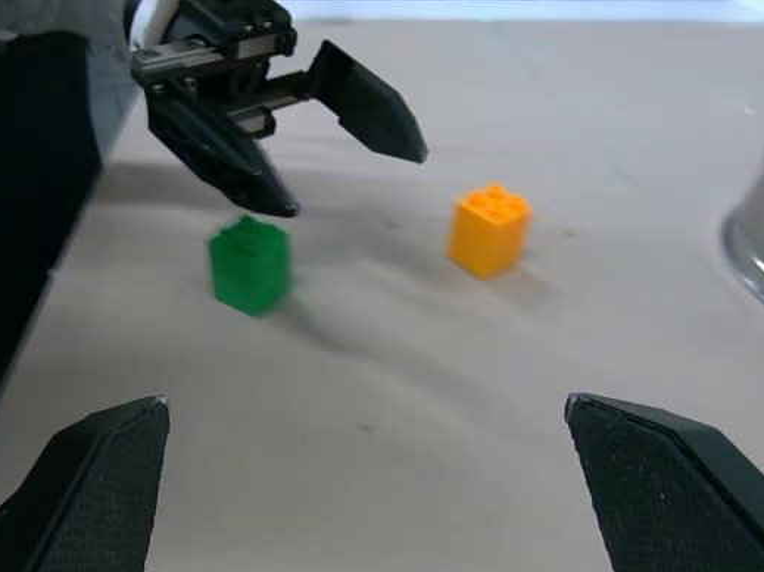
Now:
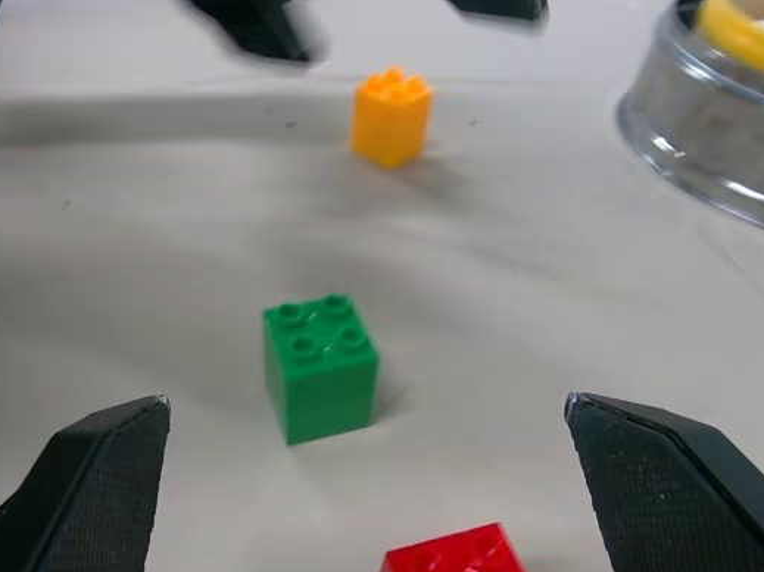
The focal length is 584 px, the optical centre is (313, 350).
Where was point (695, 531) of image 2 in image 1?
on the gripper
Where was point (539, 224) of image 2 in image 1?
[628, 348]
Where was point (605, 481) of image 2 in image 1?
on the gripper
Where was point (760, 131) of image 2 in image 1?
out of view
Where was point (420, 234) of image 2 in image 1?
[508, 349]
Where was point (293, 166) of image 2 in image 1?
[391, 269]
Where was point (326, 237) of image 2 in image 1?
[418, 345]
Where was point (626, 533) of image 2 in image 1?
on the gripper
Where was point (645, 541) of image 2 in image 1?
on the gripper
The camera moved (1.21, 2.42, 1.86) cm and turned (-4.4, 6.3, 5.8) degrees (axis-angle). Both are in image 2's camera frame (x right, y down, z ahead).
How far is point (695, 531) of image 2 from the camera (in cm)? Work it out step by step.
Same point in image 1: it moves with the camera, so can't triangulate
Estimated depth: about 6.9 cm
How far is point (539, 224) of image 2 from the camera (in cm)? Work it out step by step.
Same point in image 1: (628, 348)
Lens distortion: small
Corrected for the turn = (628, 348) rotated by (4.4, -6.3, -5.8) degrees = (547, 277)
Shift in y = 277 - 224 = 53 px
Pixels from centre = 277 - 350 = -73 px
Depth = (focal length * move down - pixels from centre * move ahead) / shift = (584 * 2.42 - (-73) * 1.86) / 53 = (1413.28 - (-135.78)) / 53 = 1549.06 / 53 = 29.2 cm
